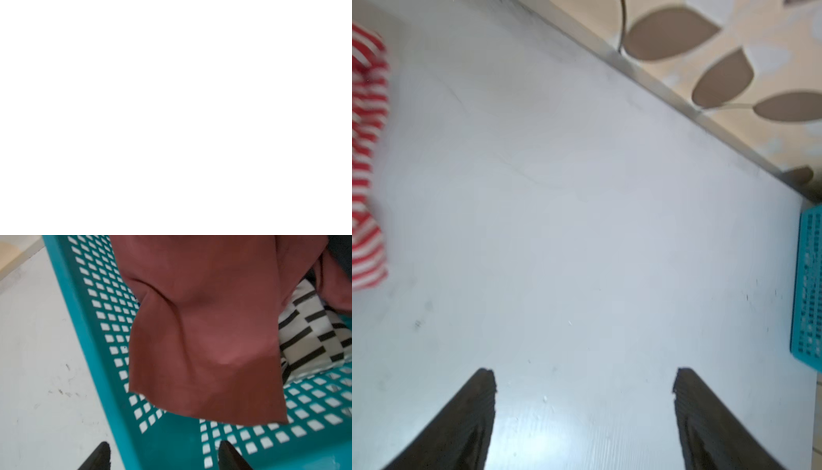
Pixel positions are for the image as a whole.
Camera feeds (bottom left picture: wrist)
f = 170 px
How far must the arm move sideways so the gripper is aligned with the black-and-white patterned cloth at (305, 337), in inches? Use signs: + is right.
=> 4.9
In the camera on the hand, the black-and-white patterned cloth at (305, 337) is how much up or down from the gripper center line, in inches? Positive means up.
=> 1.3
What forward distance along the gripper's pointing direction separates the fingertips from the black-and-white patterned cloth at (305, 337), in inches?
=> 3.0
